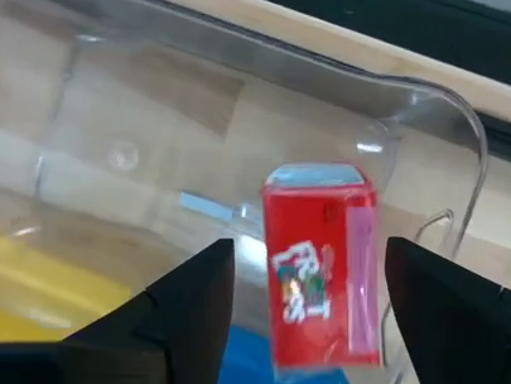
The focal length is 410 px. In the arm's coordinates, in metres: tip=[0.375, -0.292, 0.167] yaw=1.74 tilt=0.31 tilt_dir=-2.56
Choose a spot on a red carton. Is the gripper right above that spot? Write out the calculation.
Red carton: pixel (317, 193)
Spot straight below the gripper: (321, 237)
Error right in the image ≈ -0.001 m
Error up in the image ≈ 0.015 m
Image right, in the arm's axes = (cos(yaw), sin(yaw)) = (cos(1.74), sin(1.74)) = (-0.168, 0.986)
Image up, in the arm's axes = (-sin(yaw), cos(yaw)) = (-0.986, -0.168)
Move = error right × image right + error up × image up = -0.001 × (-0.168, 0.986) + 0.015 × (-0.986, -0.168) = (-0.015, -0.004) m
Target = tip + move = (0.375, -0.292) + (-0.015, -0.004) = (0.360, -0.296) m
Length of the move = √((-0.015)² + (-0.004)²) = 0.016 m
Lined up (within 0.02 m)? 0.016 < 0.02, so yes
